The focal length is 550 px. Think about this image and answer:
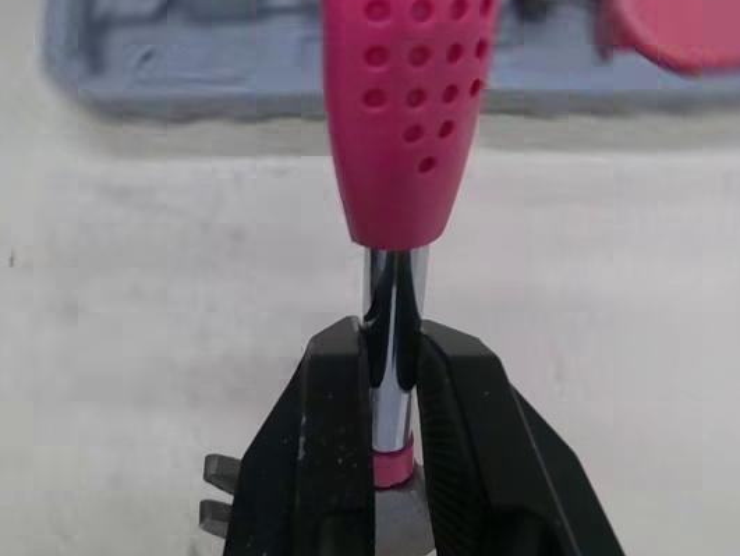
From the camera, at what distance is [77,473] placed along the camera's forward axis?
155 millimetres

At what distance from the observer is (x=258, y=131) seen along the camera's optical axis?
172 mm

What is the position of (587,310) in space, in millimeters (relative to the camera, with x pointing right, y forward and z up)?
(67, 172, -10)

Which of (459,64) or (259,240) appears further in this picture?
(259,240)

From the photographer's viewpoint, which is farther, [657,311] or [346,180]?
[657,311]

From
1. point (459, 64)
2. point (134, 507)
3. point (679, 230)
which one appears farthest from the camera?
point (679, 230)

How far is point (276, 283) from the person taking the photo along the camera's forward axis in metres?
0.17

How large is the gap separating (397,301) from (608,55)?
138mm

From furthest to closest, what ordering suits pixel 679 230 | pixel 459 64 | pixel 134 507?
pixel 679 230
pixel 134 507
pixel 459 64

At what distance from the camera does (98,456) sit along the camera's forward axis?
0.16m

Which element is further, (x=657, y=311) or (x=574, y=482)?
(x=657, y=311)

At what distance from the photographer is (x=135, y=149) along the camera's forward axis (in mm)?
172

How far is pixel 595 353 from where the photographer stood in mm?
170

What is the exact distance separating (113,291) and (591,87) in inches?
6.34

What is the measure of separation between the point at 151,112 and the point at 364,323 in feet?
0.39

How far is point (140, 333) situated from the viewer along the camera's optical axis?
0.16 m

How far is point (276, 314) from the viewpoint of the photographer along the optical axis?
167 millimetres

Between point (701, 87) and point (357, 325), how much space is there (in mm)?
140

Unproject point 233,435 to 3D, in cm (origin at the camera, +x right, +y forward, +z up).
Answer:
(-4.1, 16.0, -4.7)

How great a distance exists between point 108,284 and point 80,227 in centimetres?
2.1

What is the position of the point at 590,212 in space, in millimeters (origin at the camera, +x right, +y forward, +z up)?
(70, 178, 21)

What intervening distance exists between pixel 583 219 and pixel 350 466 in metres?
0.14

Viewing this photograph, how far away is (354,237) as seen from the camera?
0.266ft
